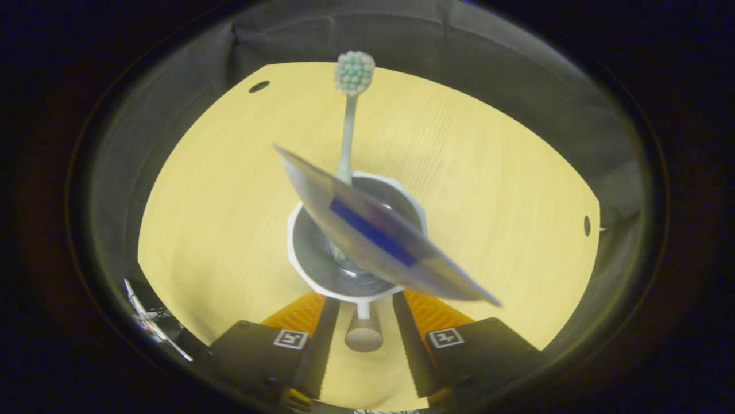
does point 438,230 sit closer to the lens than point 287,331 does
no
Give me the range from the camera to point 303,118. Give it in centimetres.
~25.0 cm
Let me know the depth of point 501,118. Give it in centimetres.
~25.9 cm
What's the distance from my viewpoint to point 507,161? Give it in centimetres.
~23.6 cm
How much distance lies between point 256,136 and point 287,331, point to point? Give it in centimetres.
~31.4 cm
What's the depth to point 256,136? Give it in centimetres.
~24.5 cm
